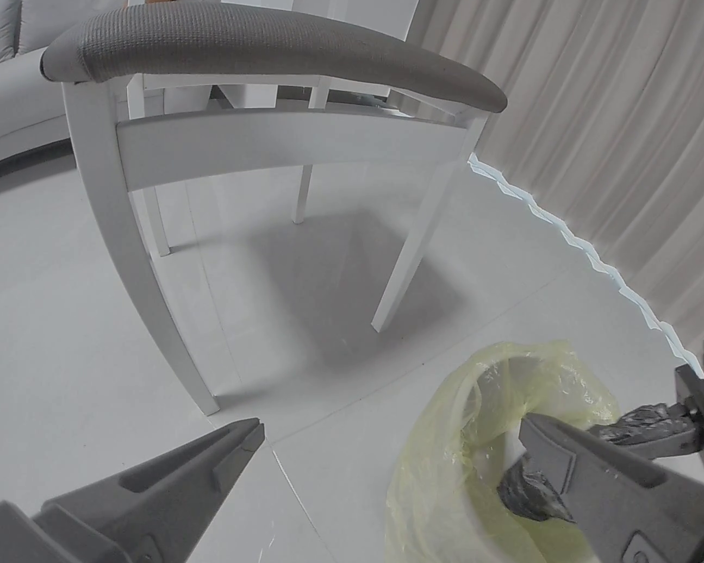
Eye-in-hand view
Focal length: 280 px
The z-distance from the camera to the spot at (575, 52) is 82.9 centimetres.
The spot at (604, 404) is more remote from the camera than the spot at (139, 276) by 4.7 centimetres.
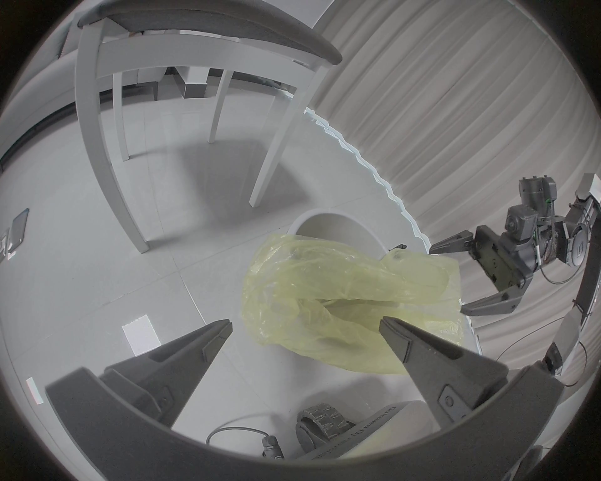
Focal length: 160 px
The z-distance from the camera to the spot at (316, 173) is 79.0 centimetres.
The spot at (391, 124) is more remote from the camera than the spot at (194, 307) by 72.3 centimetres.
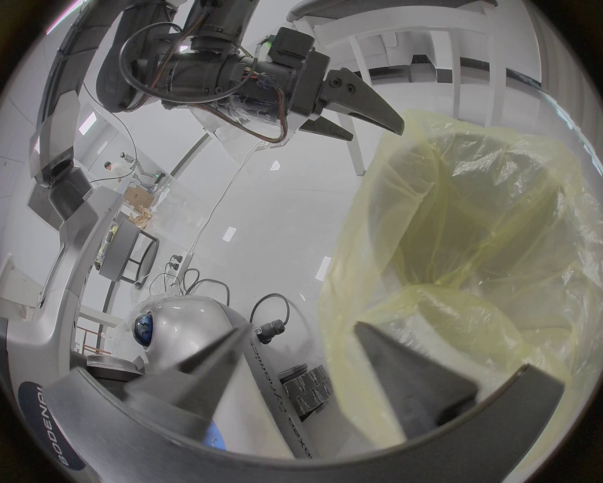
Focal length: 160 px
The z-distance from the camera to the spot at (268, 253) is 47.9 centimetres.
The spot at (315, 197) is more remote from the camera than the spot at (311, 391) by 32.2 centimetres.
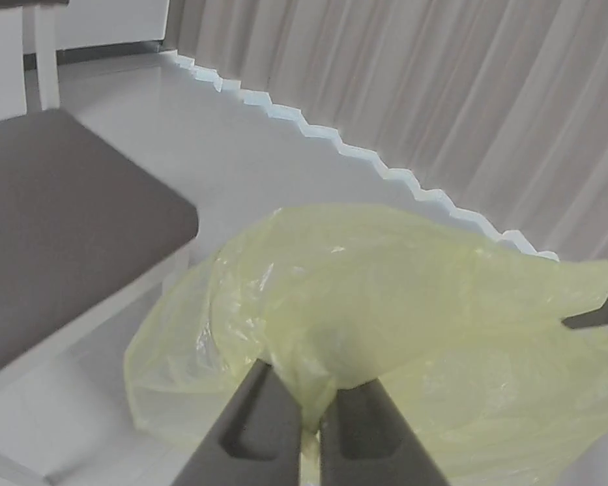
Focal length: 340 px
The z-distance from the camera to the spot at (457, 64) is 114.6 centimetres.
